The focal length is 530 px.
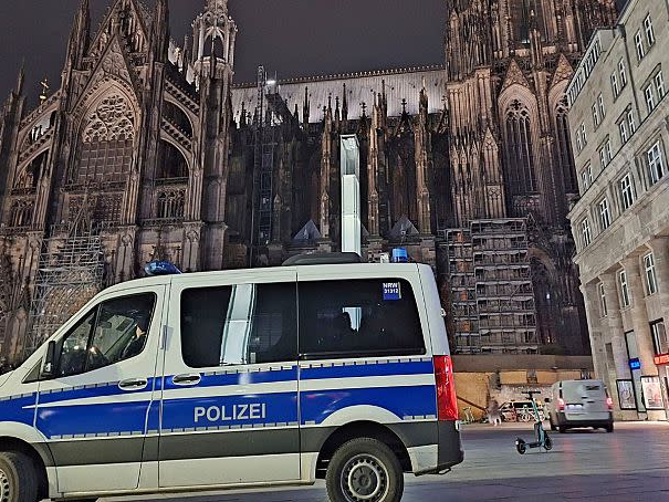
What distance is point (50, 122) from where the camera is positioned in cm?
4411

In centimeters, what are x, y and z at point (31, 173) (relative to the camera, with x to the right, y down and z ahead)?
(-2498, -643, 4183)

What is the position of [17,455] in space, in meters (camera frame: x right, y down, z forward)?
(-2.66, 1.71, 4.25)

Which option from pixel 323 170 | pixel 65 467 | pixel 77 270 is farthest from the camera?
pixel 323 170

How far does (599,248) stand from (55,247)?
34.3 m

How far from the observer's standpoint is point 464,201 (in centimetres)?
3687

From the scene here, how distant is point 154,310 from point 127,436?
1077 millimetres

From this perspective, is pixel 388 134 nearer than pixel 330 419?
No

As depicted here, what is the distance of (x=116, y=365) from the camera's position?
444cm

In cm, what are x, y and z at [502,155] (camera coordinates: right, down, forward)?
(1182, -676, 3792)

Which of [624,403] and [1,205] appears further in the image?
[1,205]

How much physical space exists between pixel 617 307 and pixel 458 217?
1459cm

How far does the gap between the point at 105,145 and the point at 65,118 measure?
3.57 metres

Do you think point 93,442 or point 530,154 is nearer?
point 93,442

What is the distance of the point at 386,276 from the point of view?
4831mm

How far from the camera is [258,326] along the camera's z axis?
4604 mm

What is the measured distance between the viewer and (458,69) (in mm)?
40807

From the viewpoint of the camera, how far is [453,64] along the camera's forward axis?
136ft

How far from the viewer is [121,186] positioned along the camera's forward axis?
3908 centimetres

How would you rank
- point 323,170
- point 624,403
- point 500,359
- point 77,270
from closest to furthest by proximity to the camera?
1. point 624,403
2. point 500,359
3. point 77,270
4. point 323,170

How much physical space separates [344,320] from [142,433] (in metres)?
1.95

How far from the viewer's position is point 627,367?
22757mm

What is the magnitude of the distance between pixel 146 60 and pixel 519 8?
30383 mm
